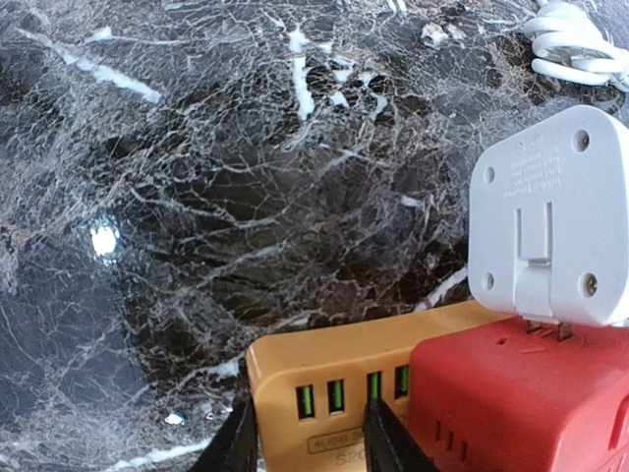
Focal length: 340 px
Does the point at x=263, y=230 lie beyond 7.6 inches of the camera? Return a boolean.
False
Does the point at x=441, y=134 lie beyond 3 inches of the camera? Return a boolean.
True
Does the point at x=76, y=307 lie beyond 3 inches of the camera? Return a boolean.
True
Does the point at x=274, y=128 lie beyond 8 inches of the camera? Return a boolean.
False
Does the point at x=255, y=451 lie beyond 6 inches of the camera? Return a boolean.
False
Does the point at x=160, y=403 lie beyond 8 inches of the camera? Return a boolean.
False
